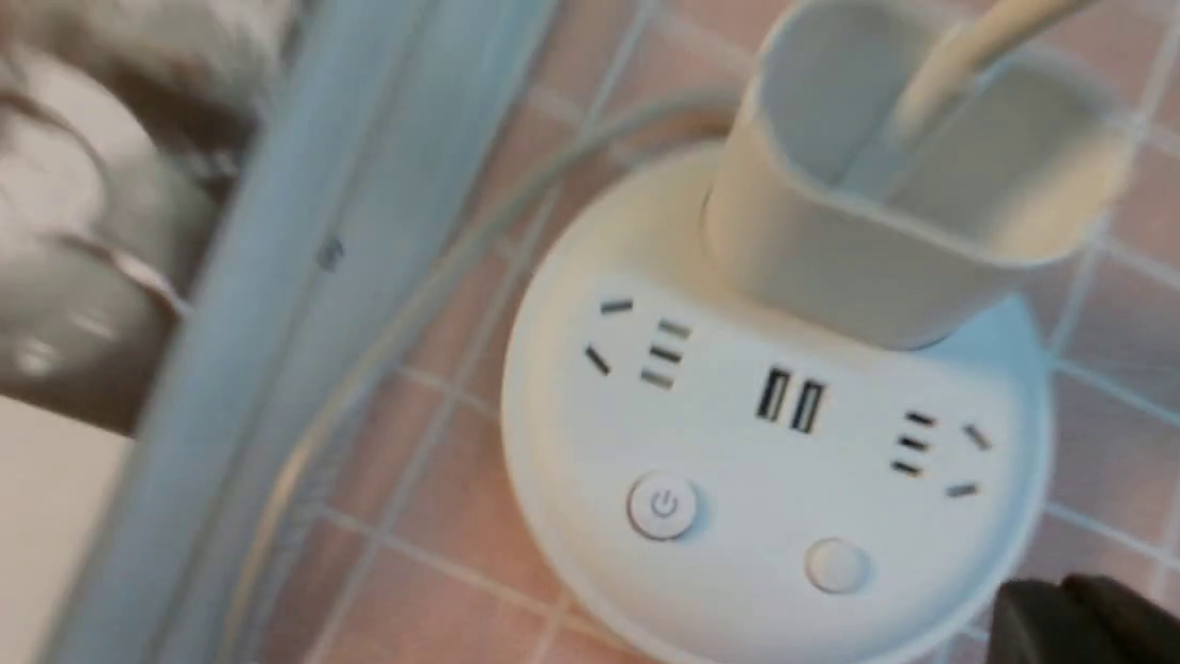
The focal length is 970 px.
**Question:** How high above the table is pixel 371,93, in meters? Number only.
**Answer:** 0.023

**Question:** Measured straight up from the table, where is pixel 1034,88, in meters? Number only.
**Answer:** 0.087

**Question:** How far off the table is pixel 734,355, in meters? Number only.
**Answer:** 0.029

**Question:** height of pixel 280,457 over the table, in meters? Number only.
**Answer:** 0.000

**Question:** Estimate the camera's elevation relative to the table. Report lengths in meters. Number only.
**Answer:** 0.245

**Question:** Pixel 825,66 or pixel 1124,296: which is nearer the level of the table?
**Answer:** pixel 1124,296

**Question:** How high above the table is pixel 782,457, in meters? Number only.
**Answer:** 0.030

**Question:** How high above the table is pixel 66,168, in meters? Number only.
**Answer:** 0.036

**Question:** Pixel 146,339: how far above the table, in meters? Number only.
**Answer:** 0.033

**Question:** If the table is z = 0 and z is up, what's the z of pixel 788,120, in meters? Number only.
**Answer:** 0.081

